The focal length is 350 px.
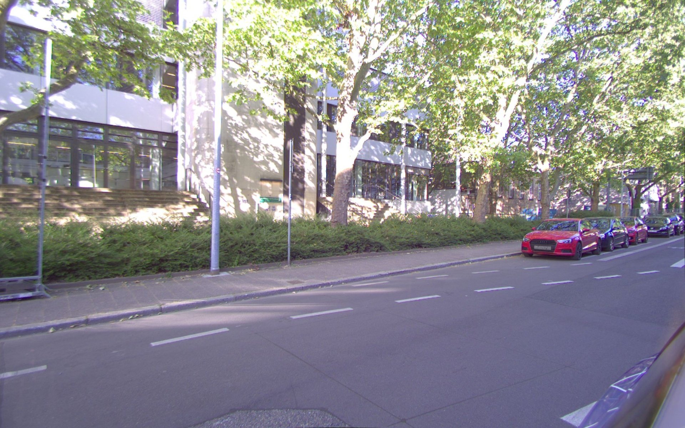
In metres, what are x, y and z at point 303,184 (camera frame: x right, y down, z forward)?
(-1.89, -1.36, 19.36)

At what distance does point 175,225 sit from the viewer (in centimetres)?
927

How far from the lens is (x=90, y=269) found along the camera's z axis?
6.75 meters

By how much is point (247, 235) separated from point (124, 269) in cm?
306

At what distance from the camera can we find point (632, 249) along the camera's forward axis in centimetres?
1526

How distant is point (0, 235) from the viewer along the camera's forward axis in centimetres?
644

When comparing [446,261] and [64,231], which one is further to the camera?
[446,261]

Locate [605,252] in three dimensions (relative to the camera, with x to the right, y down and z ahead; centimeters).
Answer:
(1051, 161, 1389)

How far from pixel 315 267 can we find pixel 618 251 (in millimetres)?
12769

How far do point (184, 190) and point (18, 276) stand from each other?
10387 mm

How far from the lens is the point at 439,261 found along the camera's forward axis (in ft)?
35.2

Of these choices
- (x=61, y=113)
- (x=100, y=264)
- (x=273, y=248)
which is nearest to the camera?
(x=100, y=264)

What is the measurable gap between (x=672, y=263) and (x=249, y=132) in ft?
54.9

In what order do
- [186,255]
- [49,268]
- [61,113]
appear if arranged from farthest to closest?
[61,113], [186,255], [49,268]

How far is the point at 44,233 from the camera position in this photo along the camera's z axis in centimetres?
694

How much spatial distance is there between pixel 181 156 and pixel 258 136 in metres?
3.70

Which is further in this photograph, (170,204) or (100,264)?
(170,204)

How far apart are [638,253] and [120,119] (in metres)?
23.9

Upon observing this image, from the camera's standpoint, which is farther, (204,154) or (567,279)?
(204,154)

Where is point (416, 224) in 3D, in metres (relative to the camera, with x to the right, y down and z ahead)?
(3.32, 0.58, 15.04)

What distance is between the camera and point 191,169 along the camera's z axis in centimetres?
1682

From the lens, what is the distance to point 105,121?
1757cm

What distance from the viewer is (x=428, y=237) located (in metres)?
13.9
